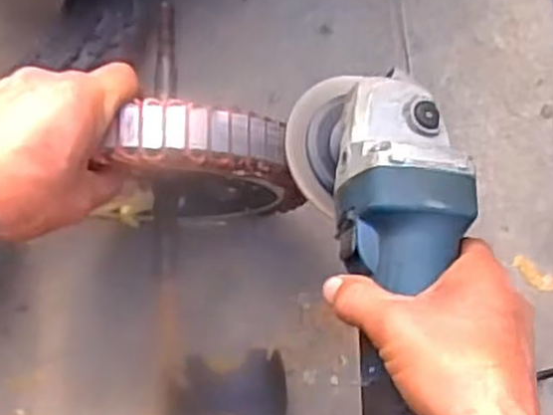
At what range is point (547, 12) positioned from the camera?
64.6 cm

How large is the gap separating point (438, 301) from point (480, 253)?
0.046m

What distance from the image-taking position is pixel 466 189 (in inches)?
16.22

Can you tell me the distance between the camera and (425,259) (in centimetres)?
40.2

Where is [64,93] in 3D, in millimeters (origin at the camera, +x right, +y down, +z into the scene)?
(-103, -57, 427)

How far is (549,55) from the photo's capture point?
2.090 ft

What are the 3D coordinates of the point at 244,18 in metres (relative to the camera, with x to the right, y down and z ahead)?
(-0.022, -0.152, 0.666)

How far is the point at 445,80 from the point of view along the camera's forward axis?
647 mm

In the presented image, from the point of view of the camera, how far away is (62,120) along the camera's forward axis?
41.7cm

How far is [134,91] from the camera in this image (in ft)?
1.503

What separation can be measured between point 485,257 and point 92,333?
0.338m

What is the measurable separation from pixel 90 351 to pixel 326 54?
29.7cm

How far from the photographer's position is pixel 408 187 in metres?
0.398

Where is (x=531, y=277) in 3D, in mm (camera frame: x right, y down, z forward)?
(202, 55, 604)

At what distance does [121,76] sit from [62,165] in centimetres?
6.9

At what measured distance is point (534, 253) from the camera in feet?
1.996

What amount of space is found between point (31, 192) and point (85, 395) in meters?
0.250
